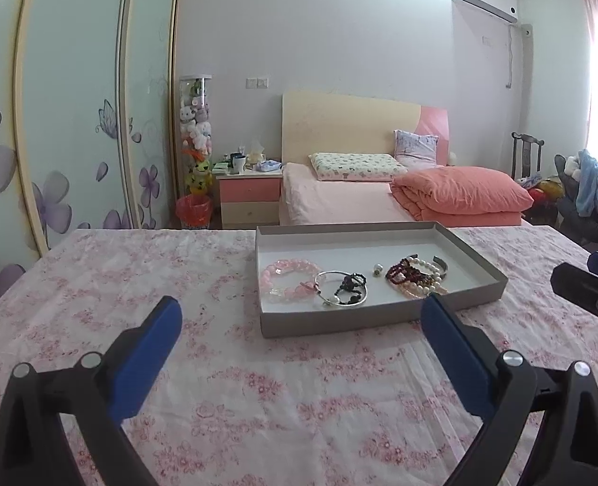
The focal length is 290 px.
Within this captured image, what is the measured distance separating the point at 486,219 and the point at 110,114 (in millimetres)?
1960

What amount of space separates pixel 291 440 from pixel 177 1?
2653mm

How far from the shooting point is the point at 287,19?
177.5 centimetres

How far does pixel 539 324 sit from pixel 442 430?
0.735ft

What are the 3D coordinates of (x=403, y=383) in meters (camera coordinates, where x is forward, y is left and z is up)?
(0.234, -0.095, -0.131)

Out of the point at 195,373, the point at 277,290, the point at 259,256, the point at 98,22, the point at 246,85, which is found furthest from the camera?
the point at 246,85

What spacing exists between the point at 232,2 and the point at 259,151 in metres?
1.279

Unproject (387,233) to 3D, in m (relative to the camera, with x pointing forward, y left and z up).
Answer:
(0.486, -0.152, 0.015)

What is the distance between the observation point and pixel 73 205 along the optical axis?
899 millimetres

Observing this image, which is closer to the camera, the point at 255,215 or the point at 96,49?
the point at 96,49

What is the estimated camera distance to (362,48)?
1940 millimetres

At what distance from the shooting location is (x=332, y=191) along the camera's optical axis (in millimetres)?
1692

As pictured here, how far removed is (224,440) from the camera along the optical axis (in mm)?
180

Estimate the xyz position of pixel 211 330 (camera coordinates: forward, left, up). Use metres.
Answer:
(0.293, 0.093, -0.094)

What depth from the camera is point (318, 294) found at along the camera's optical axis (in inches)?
13.27

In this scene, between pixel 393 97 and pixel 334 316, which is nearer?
pixel 334 316

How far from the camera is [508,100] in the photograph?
2.224m

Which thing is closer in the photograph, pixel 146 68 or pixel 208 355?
pixel 208 355

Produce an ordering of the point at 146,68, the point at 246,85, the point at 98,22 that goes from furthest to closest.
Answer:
1. the point at 246,85
2. the point at 146,68
3. the point at 98,22

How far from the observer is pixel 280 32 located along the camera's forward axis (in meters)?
1.824

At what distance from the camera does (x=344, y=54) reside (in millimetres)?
1952

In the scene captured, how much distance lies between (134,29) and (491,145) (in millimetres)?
3258

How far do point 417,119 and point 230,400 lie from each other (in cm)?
252.8
